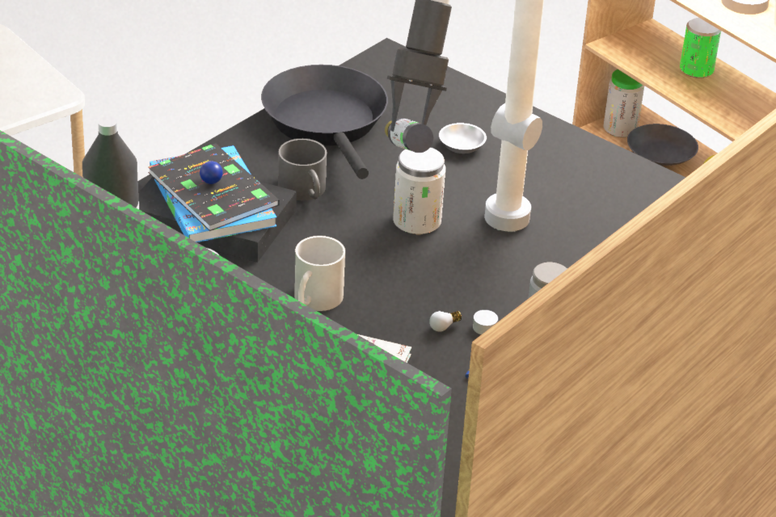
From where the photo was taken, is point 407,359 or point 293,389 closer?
point 293,389

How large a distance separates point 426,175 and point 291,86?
517 millimetres

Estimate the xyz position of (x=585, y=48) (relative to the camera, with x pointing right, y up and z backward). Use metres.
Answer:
(0.431, 0.459, -4.134)

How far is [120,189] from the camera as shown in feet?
9.942

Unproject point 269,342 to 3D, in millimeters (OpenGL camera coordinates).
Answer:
(-158, -112, -2524)

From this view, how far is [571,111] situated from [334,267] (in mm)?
2191

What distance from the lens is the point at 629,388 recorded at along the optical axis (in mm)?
2821

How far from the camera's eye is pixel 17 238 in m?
2.823

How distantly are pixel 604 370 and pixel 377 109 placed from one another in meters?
1.049

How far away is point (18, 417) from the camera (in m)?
3.072

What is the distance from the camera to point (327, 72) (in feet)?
12.048

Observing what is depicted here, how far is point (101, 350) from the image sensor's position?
2.811 metres

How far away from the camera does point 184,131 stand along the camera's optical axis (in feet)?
16.399

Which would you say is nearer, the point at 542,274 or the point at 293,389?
the point at 293,389

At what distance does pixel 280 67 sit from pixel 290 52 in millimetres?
84

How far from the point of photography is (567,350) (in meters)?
2.579
